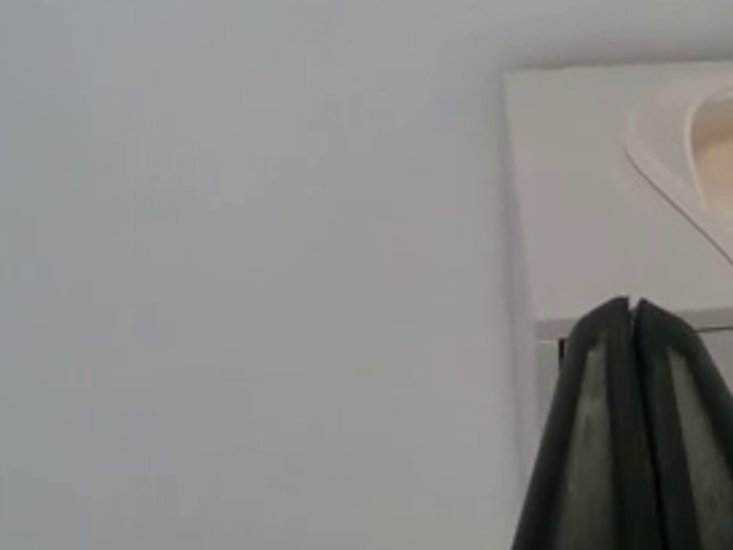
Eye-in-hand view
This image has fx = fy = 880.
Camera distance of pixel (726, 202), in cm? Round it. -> About 33 centimetres
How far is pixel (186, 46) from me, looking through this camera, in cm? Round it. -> About 53 centimetres
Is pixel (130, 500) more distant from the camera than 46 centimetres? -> Yes
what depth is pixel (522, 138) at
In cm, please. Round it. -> About 42 centimetres
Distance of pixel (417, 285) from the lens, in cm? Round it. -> About 59 centimetres
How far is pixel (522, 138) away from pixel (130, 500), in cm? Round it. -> About 45 centimetres
